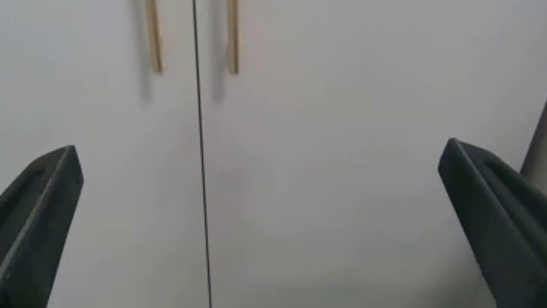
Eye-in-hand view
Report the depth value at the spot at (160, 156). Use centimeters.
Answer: 57.9 centimeters
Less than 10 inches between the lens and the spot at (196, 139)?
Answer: no
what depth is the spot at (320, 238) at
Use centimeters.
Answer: 67.5 centimeters
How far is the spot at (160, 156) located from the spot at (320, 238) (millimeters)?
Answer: 251 millimeters
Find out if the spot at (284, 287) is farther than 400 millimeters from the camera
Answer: yes
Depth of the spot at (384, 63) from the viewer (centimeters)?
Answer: 54.5 centimeters
